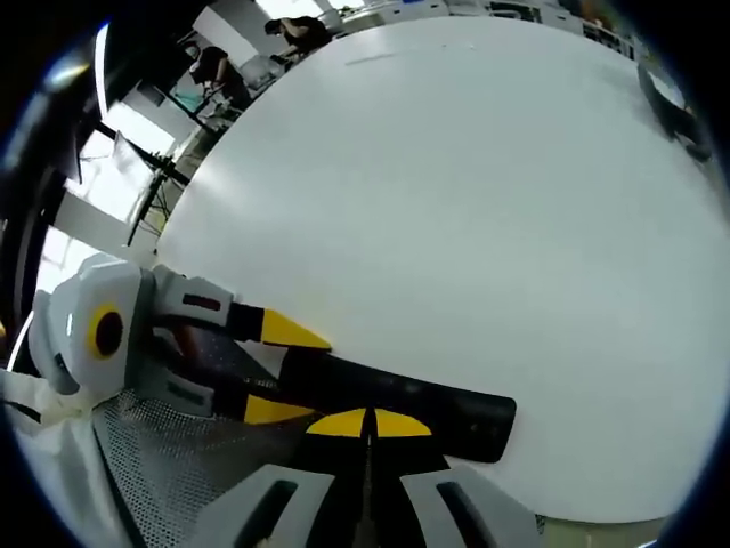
Operator: Which one is farther, camera-wise: the remote at <451, 413> or the white table at <456, 206>?
Robot: white table
Operator: From this vantage point, how far off is the point at <373, 103> in m? Leave out the unit.
Robot: 0.251
Operator: Compute the depth difference, the point at <386, 300> minus the point at <429, 422>. (Unit: m) Leave out the unit.
Robot: 0.047
Operator: Is the camera closer to the point at <480, 308> than to the point at <269, 438>? (Y/N)
Robot: Y
Operator: does the point at <507, 446> sit further than 0.24 m away from the lens
(Y/N)
Robot: N
Operator: Could you tell me how far apart the remote at <451, 413> and the white table at <456, 206> really are in m? Leave out the unit.
Robot: 0.137
Operator: How far from the camera would you say the point at <469, 372> is in m? Leave out the unit.
Robot: 0.124
Operator: Not the pixel distance, the real one: how far is the point at <373, 103> from the point at <386, 300> in m? Leave out the unit.
Robot: 0.277
